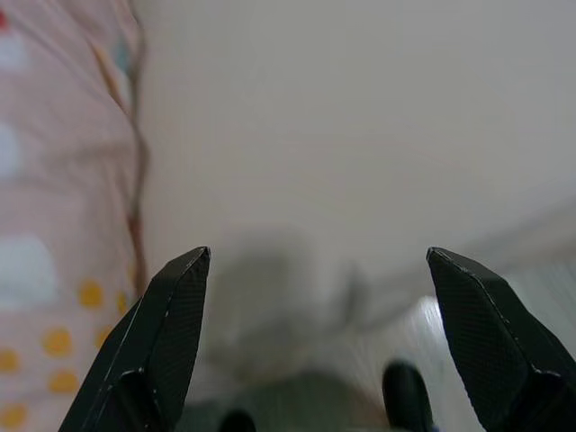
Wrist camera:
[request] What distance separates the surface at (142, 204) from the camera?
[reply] 27.3 cm
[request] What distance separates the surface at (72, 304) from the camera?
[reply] 21.6 cm
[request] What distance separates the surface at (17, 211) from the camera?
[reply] 20.6 cm
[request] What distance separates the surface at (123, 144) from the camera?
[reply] 25.2 cm
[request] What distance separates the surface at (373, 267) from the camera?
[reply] 26.6 cm
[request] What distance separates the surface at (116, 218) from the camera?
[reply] 23.8 cm
